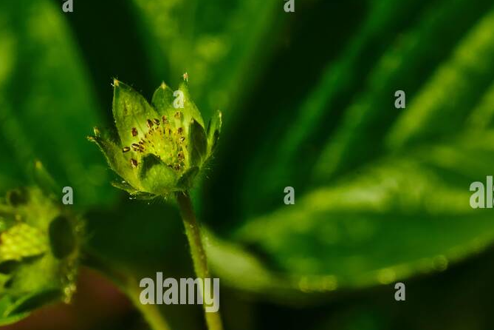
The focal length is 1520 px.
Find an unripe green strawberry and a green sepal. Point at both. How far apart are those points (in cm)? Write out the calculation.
Unripe green strawberry: at (22, 249), depth ≈ 14.1 cm
Green sepal: at (130, 111), depth ≈ 13.8 cm
Difference across the image ≈ 1.6 cm
Depth difference = 14.1 - 13.8 = 0.3 cm
Distance = sqrt(difference across the image^2 + depth difference^2) = sqrt(1.6^2 + 0.3^2) = 1.6 cm
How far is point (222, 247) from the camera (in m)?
0.194
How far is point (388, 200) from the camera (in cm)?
19.1
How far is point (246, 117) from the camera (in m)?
0.198
